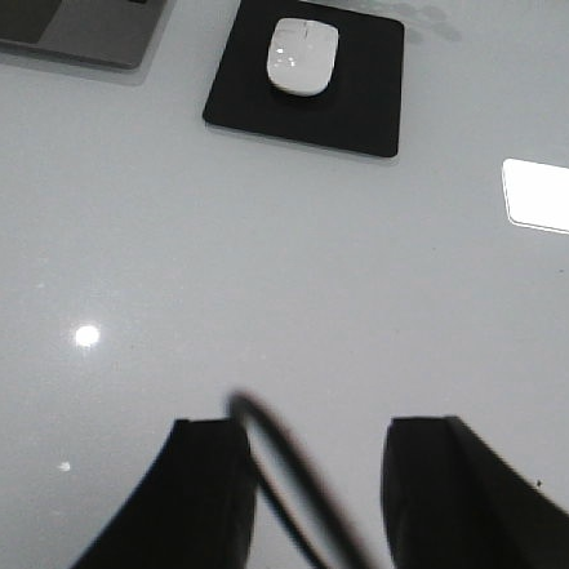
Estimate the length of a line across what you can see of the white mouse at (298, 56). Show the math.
Physical size ~ 5.7 cm
Edges: (268, 51), (333, 63)
Size in pixels = sqrt((333 - 268)**2 + (63 - 51)**2) = 66 px
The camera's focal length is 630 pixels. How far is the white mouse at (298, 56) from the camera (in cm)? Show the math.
Depth = focal length * physical size / size in pixels = 630 * 5.7 / 66 = 54.4 cm
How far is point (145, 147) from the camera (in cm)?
49.4
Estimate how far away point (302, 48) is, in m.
0.562
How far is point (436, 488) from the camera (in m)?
0.092
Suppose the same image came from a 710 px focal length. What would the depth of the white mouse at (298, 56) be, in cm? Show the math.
Depth = focal length * physical size / size in pixels = 710 * 5.7 / 66 = 61.3 cm
